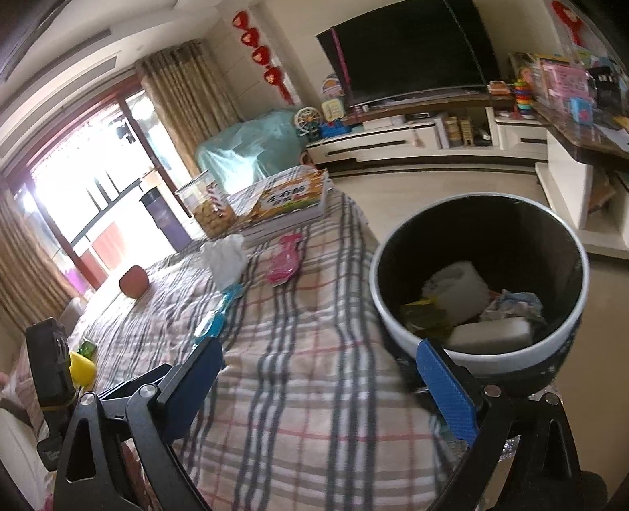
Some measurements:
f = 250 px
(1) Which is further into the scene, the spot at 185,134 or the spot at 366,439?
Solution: The spot at 185,134
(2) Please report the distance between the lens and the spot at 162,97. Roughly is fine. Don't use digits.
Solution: One hundred eighty-three centimetres
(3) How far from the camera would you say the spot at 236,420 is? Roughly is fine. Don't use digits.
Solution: Eighteen centimetres
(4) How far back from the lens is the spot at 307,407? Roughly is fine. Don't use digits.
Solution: Sixteen centimetres
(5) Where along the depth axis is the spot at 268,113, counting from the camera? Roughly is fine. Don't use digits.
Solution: Two hundred twenty-four centimetres
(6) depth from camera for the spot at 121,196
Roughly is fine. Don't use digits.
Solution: Two hundred eighty-one centimetres
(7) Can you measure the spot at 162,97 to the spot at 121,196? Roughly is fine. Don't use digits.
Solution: One hundred eighty-one centimetres
